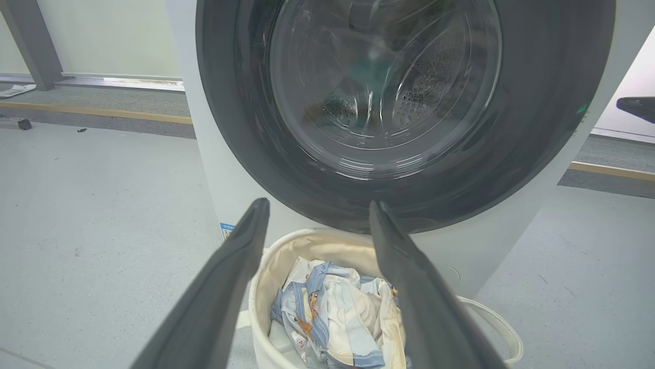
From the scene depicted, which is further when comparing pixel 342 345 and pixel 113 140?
pixel 113 140

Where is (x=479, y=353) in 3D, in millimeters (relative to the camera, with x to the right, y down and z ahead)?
(32, 37, 52)

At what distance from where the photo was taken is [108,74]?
1.470 meters

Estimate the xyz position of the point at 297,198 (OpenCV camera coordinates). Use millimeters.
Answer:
(-49, 35, 441)

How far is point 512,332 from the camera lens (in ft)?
1.210

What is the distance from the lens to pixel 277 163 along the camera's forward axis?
42.0cm

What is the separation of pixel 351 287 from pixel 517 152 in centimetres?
30.7

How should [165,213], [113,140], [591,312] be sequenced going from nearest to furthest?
[591,312]
[165,213]
[113,140]

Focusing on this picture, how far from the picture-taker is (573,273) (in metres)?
0.676

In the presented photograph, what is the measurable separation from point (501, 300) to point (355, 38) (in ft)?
2.224

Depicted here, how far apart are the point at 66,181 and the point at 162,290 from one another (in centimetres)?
72.8

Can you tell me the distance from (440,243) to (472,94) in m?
0.281

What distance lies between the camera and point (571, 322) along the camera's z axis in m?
0.562

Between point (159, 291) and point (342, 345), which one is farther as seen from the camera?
point (159, 291)

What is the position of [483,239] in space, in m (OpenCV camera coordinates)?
(0.290, 0.112, 0.459)

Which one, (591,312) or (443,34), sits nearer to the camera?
(443,34)

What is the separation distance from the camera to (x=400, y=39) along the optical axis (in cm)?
33.3

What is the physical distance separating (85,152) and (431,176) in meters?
1.443

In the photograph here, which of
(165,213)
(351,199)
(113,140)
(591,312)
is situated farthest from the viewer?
(113,140)

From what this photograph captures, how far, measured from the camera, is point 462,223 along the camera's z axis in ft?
1.467

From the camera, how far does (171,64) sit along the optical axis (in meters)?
1.360

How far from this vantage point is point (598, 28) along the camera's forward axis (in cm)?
23.2

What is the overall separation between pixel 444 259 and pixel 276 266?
33.0cm
